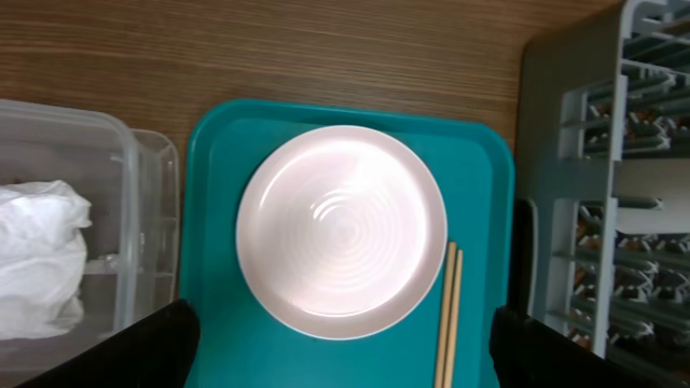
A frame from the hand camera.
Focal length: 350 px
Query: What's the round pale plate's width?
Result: 185 mm
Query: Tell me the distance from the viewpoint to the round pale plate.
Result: 319 mm
